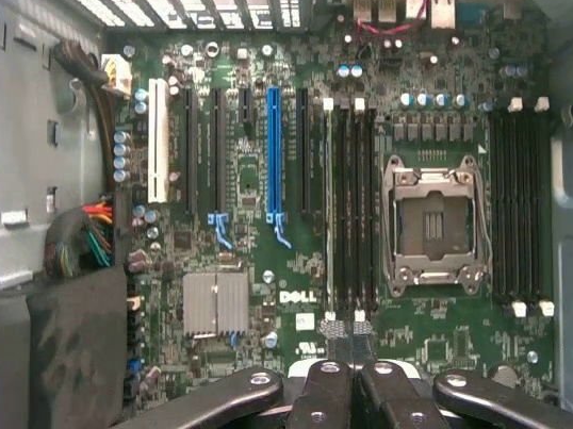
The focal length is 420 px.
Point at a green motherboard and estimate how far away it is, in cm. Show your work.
Location: (360, 104)
Endpoints: (134, 225), (491, 206)
Size in pixels = √((491 - 134)² + (225 - 206)²) = 358 px
Physical size ≈ 26.1 cm
Depth = focal length × physical size / size in pixels = 420 × 26.1 / 358 = 30.6 cm
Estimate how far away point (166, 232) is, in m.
0.304
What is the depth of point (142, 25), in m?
0.294
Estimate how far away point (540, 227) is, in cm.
31.6
